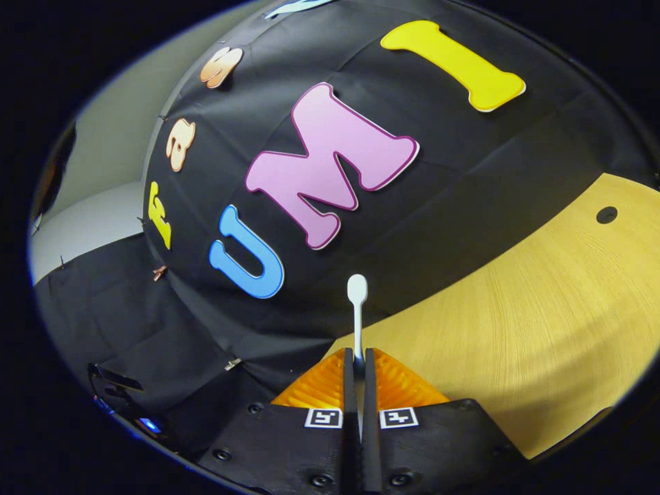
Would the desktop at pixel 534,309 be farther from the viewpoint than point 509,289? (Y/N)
N.
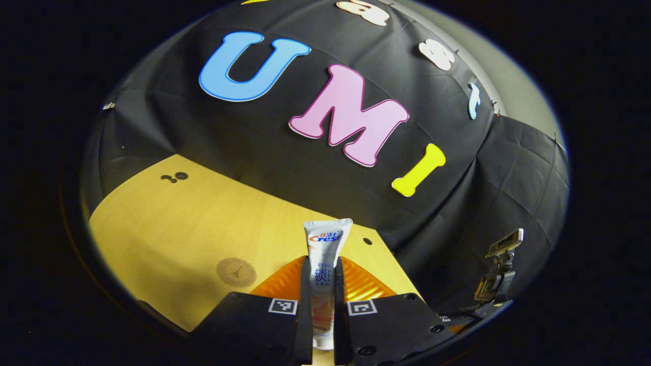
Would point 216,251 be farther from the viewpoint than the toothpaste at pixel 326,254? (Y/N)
Y.
